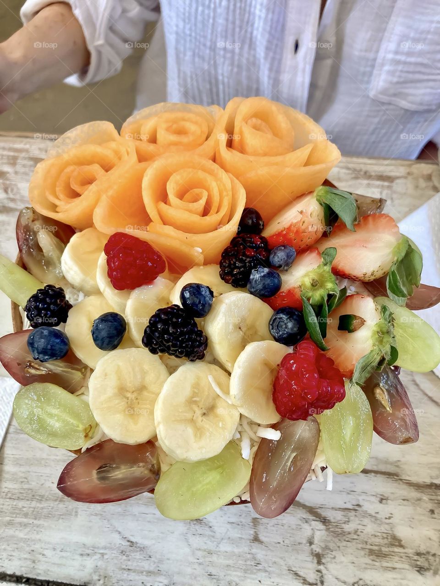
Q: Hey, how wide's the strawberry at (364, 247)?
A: 2.5 cm
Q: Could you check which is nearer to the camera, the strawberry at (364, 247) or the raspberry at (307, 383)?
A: the raspberry
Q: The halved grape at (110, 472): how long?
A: 3.3 cm
